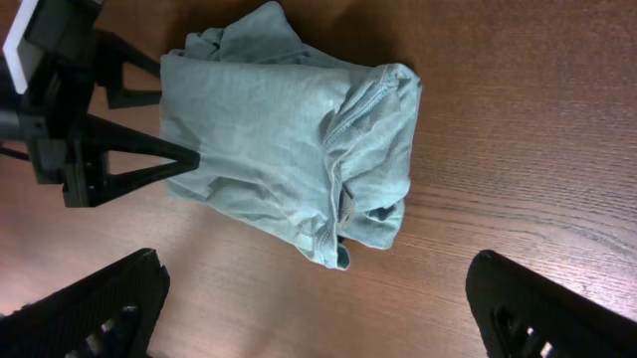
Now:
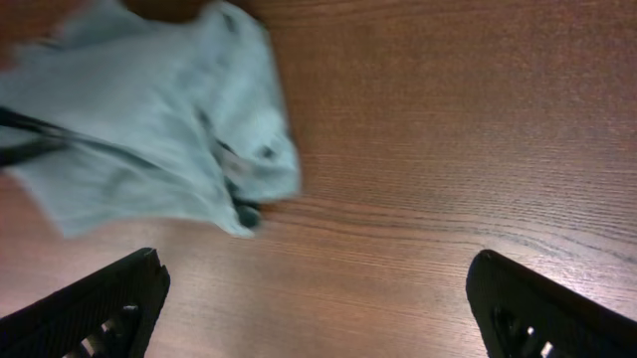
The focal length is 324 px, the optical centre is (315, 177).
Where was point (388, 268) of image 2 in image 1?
[434, 251]
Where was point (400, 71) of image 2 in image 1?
[471, 39]
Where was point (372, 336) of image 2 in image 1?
[409, 319]
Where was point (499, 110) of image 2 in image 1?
[583, 87]
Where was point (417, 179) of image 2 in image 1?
[477, 159]
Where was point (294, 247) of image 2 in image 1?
hidden
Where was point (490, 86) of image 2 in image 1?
[576, 58]
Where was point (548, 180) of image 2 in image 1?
[634, 170]
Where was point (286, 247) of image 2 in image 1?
hidden
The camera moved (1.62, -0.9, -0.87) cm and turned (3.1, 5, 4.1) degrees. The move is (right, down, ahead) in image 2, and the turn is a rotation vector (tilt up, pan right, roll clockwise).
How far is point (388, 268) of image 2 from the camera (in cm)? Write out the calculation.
Match in image 1: (434, 251)
Lens distortion: small
With the camera's turn undone = (434, 251) rotated by (-3.1, -5, -4.1) degrees = (410, 260)
Parallax in x = 410 - 388 = 22 px
Pixels from centre = 410 - 315 = 95 px
Depth = (focal length × move right - pixels from centre × move ahead) / parallax = (324 × 1.62 - 95 × (-0.87)) / 22 = (524.88 - (-82.65)) / 22 = 607.53 / 22 = 27.6 cm
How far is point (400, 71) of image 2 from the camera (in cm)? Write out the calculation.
Match in image 1: (471, 39)
Lens distortion: small
With the camera's turn undone = (471, 39) rotated by (-3.1, -5, -4.1) degrees = (426, 55)
Parallax in x = 426 - 400 = 26 px
Pixels from centre = 426 - 315 = 111 px
Depth = (focal length × move right - pixels from centre × move ahead) / parallax = (324 × 1.62 - 111 × (-0.87)) / 26 = (524.88 - (-96.57)) / 26 = 621.45 / 26 = 23.9 cm
